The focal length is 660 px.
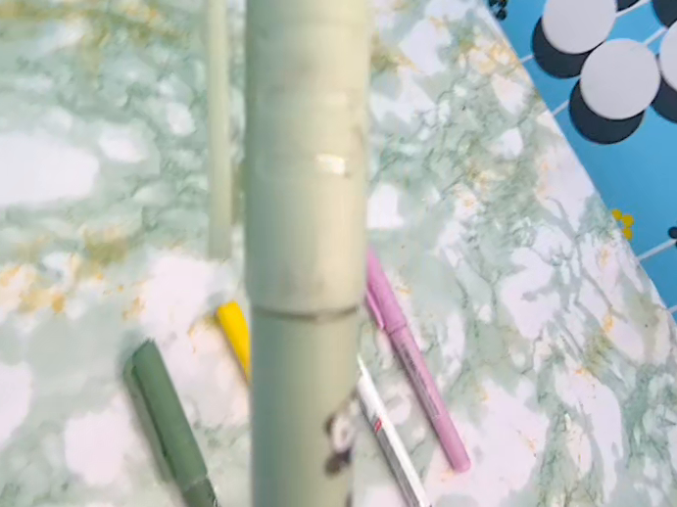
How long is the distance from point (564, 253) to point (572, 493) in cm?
19.7

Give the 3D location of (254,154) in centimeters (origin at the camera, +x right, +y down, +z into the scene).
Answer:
(-0.8, -1.0, 6.5)

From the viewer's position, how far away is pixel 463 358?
1.422 ft

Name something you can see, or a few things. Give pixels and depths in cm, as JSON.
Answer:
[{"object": "pale green pen cap", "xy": [306, 20], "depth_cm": 6.1}]

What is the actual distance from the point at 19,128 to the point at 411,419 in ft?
0.824

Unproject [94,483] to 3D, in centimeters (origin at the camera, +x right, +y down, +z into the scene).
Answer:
(-9.5, 8.2, 26.1)

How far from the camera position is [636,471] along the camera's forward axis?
1.643ft

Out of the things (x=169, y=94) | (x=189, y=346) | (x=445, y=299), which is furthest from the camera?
(x=445, y=299)

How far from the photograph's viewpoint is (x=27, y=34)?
318 mm

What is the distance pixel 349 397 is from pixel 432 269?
15.25 inches

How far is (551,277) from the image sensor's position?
1.782 ft

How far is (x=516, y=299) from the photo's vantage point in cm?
50.0

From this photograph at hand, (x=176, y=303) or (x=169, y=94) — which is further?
(x=169, y=94)

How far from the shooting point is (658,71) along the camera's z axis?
0.667 m

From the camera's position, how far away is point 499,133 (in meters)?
0.591

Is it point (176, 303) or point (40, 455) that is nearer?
point (40, 455)

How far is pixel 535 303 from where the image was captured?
51.1 cm

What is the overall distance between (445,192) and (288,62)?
444mm
